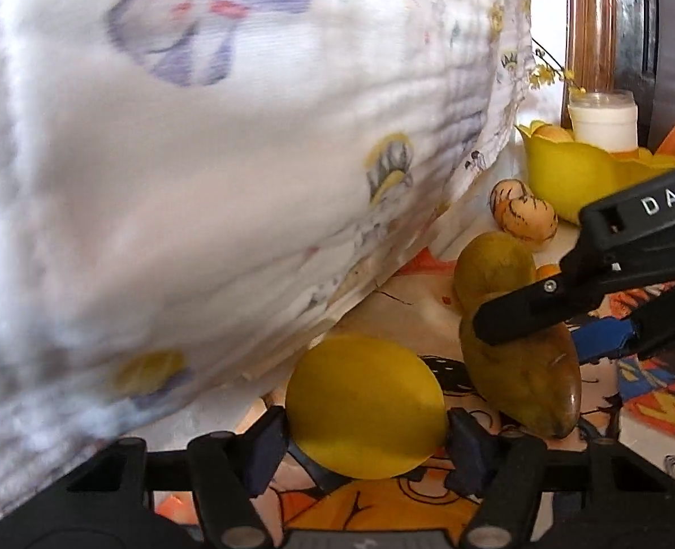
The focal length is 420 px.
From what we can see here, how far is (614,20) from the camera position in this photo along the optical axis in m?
0.422

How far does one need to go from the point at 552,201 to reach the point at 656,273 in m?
0.336

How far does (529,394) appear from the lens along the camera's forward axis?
0.156 meters

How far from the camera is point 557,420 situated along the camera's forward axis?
150 millimetres

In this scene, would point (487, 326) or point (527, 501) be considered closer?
point (527, 501)

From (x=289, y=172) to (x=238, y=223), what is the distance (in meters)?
0.015

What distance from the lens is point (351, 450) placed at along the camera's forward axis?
4.93 inches

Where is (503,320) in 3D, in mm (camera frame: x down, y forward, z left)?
(17, 156, -65)

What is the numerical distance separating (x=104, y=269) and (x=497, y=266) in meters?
0.219

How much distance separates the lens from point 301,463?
15.5 cm

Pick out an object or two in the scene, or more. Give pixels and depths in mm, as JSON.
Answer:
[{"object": "round yellow fruit", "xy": [363, 403], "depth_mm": 126}, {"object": "white jar", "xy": [604, 120], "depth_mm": 354}, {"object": "white patterned cloth", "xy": [165, 148], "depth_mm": 55}, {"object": "yellow bowl", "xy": [578, 176], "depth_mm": 371}]

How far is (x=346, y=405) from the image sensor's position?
0.126 metres

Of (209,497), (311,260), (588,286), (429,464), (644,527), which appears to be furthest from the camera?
(429,464)

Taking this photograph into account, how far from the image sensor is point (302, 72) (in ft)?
0.235

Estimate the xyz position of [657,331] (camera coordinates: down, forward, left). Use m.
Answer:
(0.024, 0.155, -0.151)

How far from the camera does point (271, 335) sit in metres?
0.096

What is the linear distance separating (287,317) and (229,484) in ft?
0.133

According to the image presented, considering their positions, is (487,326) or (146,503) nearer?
(146,503)
